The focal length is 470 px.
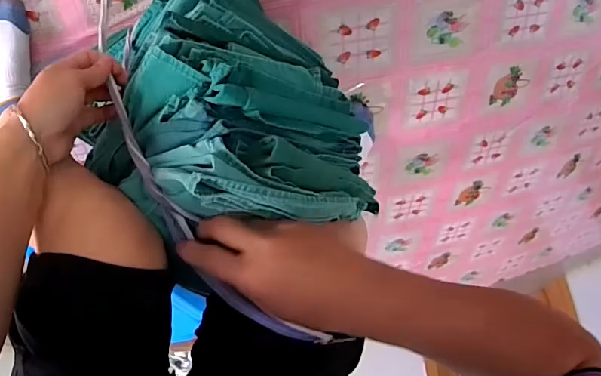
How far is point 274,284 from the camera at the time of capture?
303mm

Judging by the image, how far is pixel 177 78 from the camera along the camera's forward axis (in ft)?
1.088

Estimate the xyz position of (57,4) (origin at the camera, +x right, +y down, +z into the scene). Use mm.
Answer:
(-304, -231, 496)

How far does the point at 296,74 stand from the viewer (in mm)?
411

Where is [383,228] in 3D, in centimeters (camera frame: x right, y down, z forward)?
(19.2, 9.5, 105.0)

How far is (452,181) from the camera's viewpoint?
37.54 inches

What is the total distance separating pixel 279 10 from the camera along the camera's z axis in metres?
0.567

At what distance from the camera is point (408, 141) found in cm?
82.1

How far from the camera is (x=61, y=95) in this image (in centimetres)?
32.3

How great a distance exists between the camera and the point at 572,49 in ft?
2.356

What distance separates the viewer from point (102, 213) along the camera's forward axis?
0.326 m

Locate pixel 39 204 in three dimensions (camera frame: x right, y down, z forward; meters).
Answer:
(-0.202, 0.019, 0.325)

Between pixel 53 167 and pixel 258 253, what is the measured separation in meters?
0.188
